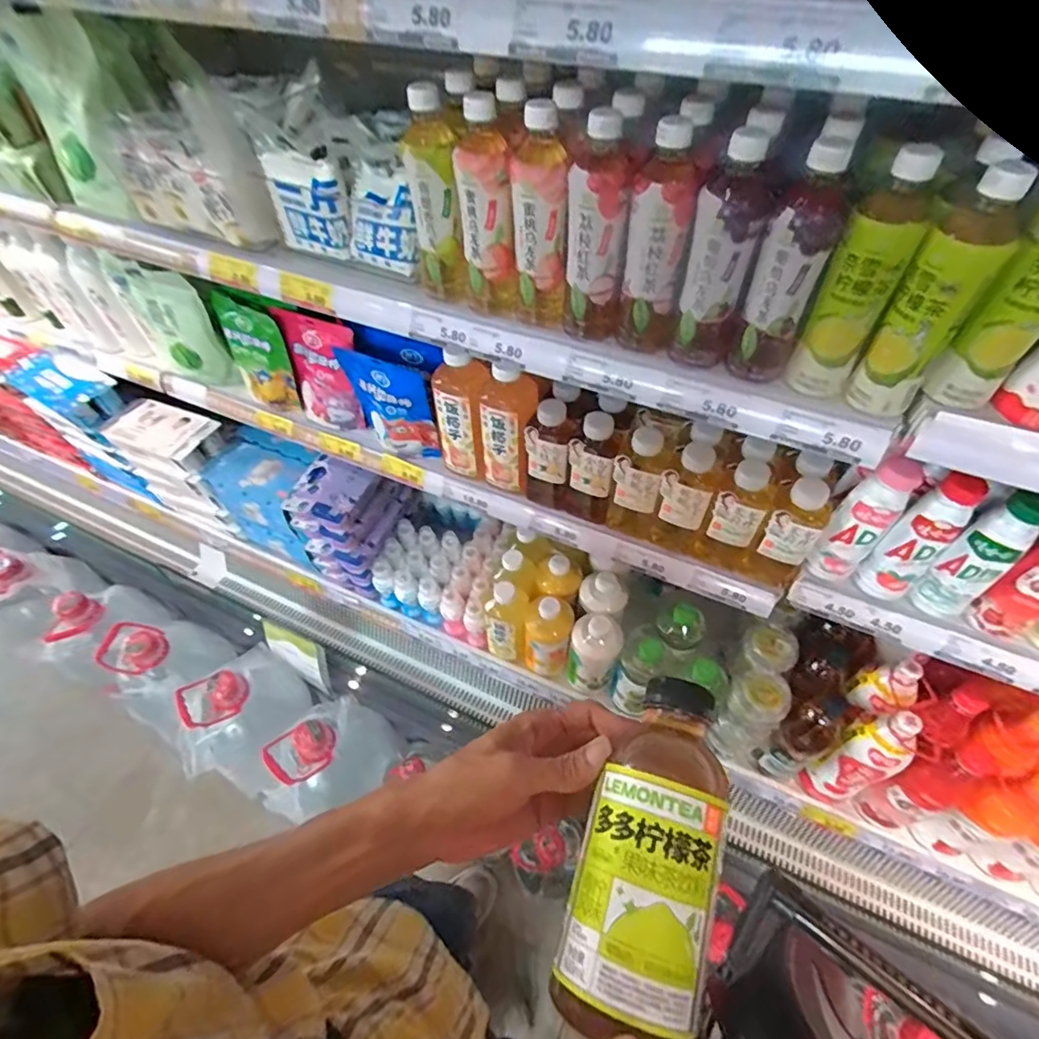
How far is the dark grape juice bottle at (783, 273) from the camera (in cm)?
50.5
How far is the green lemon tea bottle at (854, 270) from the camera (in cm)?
49.0
